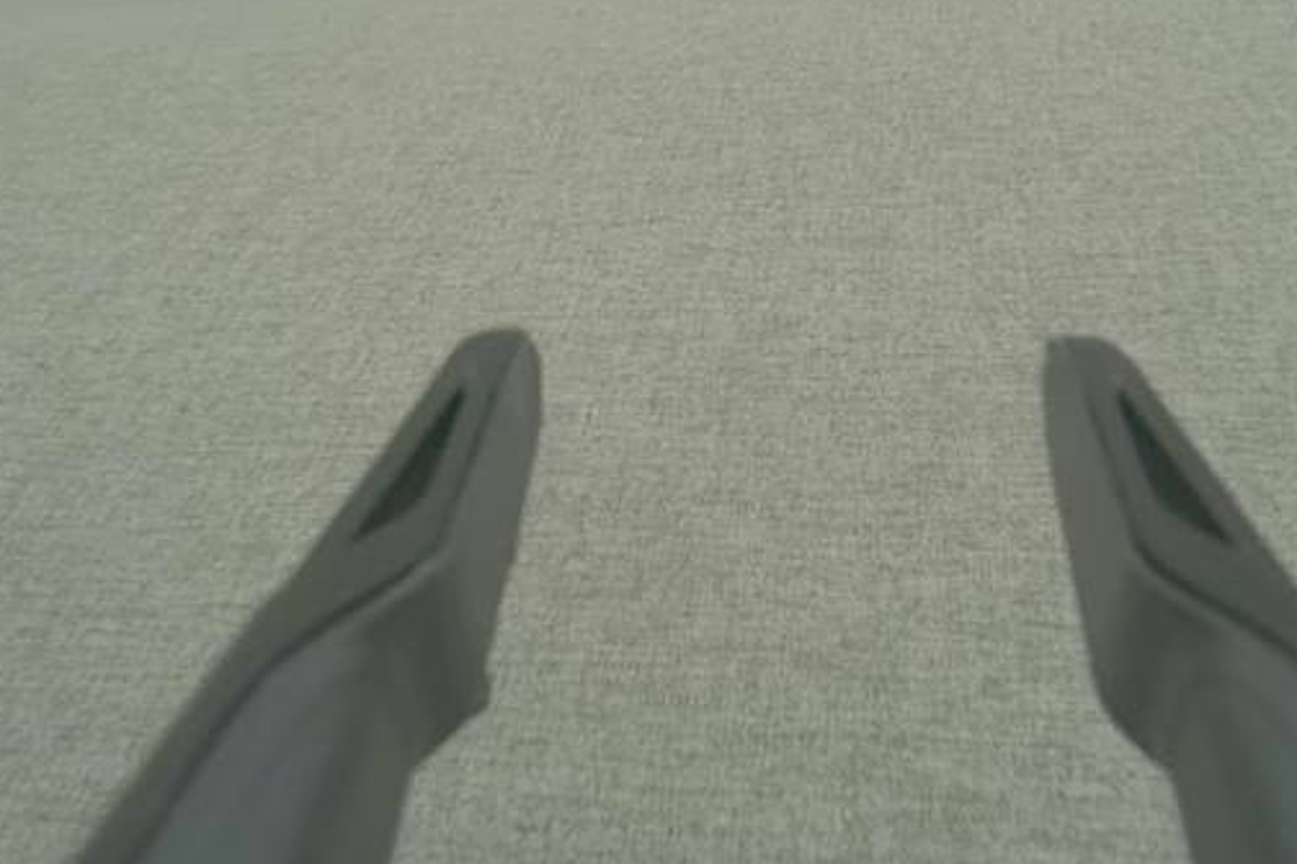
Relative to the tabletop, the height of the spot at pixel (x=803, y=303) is 0.0 inches.
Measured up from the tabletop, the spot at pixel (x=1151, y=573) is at 4.2 inches.
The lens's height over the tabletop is 6.9 inches.
